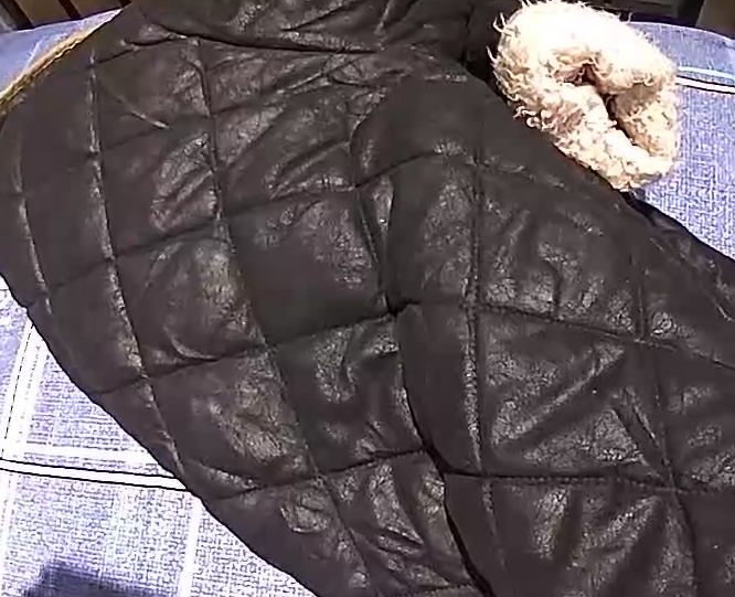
distance camera the point at column 290, row 540
Report lengths in centimeters. Round it. Answer in JSON. -> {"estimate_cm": 32}
How far off is the point at column 148, row 97 from whoever took this picture (centimeters)? Round it. Answer in JSON. -> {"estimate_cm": 39}
The point at column 555, row 547 is how far from the camera (centimeters)? Round it. Answer in JSON. -> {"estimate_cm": 23}
If I drew a straight line from the point at column 253, row 388 to the point at column 253, row 97, how long would it be (centimeters)? Round it. Answer in JSON. -> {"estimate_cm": 16}
For this image, is the camera closer to the point at column 253, row 97 or not, when compared with the point at column 361, row 436? Answer in JSON. -> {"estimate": false}
distance from the point at column 361, row 436 to the point at column 290, row 540 (centimeters)? Round it. Answer in JSON. -> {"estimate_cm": 7}
Looking at this photo, what's the depth of the point at column 253, row 388 (centimeters)? Round it. Answer in JSON. -> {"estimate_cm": 34}
What distance separates the point at column 555, row 547 from the point at column 148, row 97 (centimeters)? Round it. Answer in JSON. -> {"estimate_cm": 34}
